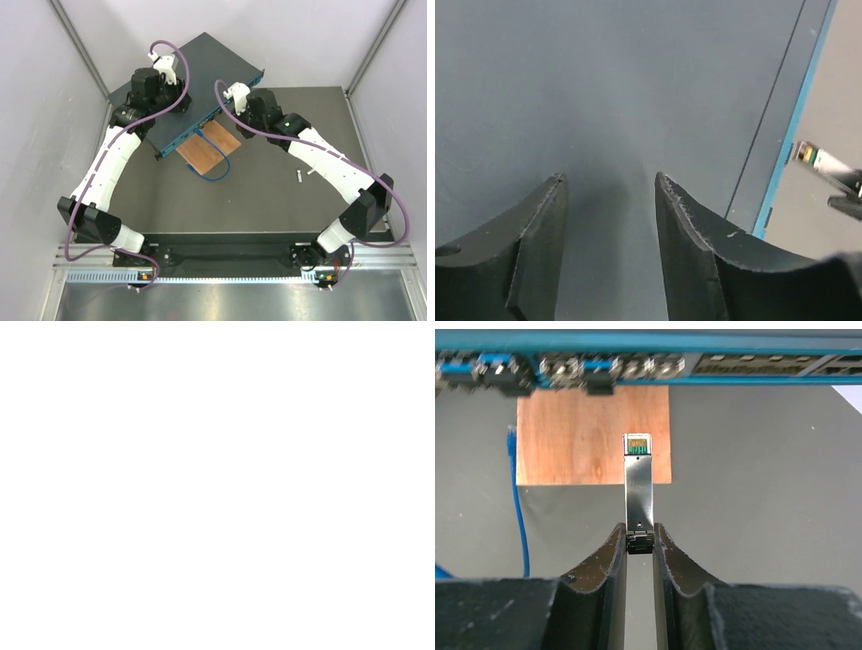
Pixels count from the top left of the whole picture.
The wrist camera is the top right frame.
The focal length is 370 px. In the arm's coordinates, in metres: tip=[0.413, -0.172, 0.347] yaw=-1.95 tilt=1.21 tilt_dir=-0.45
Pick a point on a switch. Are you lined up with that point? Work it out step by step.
Switch: pixel (825, 161)
Spot straight below the gripper: (603, 190)
Offset right in the image ≈ 0.148 m
Offset up in the image ≈ 0.030 m
Image right, in the arm's axes = (cos(yaw), sin(yaw)) = (cos(-1.95), sin(-1.95)) = (-0.370, -0.929)
Image up, in the arm's axes = (-sin(yaw), cos(yaw)) = (0.929, -0.370)
Move = offset right × image right + offset up × image up = 0.148 × (-0.370, -0.929) + 0.030 × (0.929, -0.370) = (-0.027, -0.149) m
Target = tip + move = (0.413, -0.172) + (-0.027, -0.149) = (0.386, -0.321) m
Distance to move = √((-0.027)² + (-0.149)²) = 0.151 m
Lined up (within 0.02 m)? 0.151 ≥ 0.02, so no
